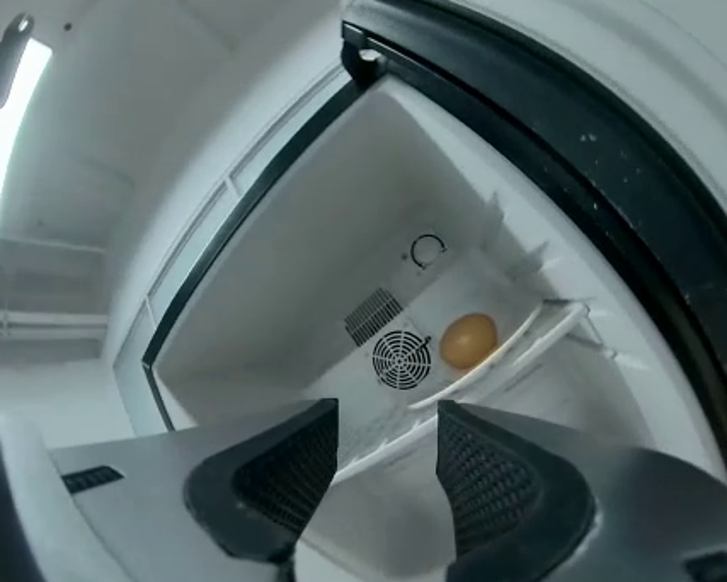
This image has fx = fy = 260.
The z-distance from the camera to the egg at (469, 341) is 19.6 centimetres.
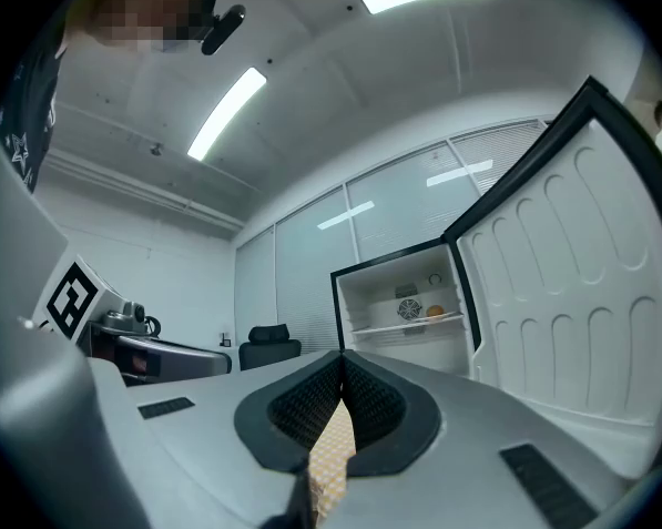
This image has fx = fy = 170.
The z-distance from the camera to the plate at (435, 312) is 43.6 centimetres.
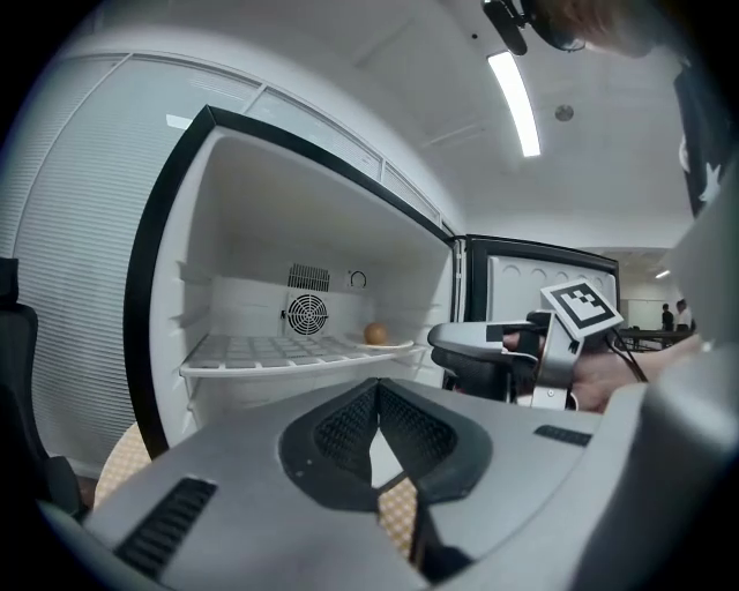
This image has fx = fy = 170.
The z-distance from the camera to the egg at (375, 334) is 29.8 centimetres.
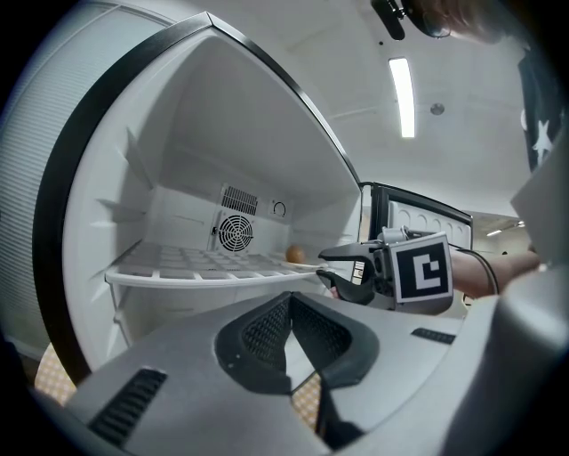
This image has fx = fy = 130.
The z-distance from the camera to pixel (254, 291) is 33.6 centimetres.
